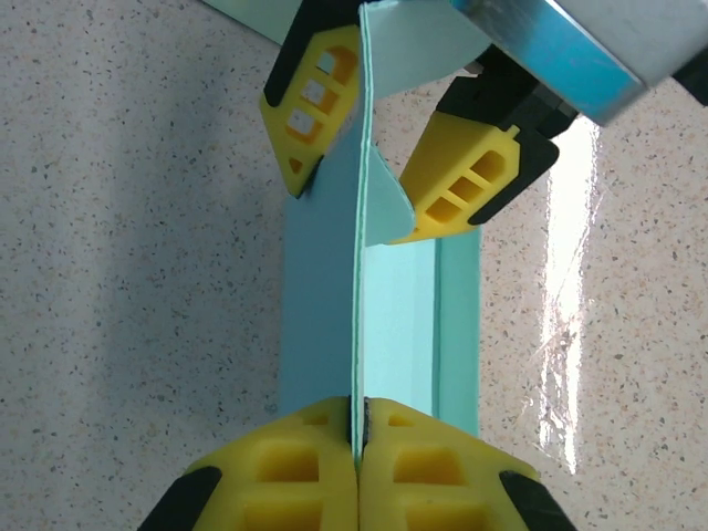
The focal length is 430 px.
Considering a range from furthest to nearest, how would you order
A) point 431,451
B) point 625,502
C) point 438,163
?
point 625,502
point 438,163
point 431,451

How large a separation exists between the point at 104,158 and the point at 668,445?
403mm

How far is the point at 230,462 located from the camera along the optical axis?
0.208ft

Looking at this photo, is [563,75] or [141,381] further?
[141,381]

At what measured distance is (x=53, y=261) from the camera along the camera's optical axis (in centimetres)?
27.8

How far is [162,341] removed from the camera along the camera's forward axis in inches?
10.86

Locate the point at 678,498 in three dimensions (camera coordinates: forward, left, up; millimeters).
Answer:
(265, -201, -145)

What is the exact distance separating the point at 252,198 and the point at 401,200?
157 millimetres

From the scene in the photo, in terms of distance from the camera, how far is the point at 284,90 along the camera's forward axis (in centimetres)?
13.1

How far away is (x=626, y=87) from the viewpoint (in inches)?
2.78

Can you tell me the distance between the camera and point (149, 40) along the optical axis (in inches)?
11.05

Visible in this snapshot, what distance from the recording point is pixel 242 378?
274mm

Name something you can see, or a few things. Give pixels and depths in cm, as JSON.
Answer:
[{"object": "box", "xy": [387, 315], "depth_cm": 26.0}]

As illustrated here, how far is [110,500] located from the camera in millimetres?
274

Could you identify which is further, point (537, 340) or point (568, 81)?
point (537, 340)

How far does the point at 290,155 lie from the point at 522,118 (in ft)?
0.247

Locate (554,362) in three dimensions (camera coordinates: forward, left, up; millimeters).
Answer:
(269, -126, -61)

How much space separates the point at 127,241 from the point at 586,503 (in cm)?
33.6
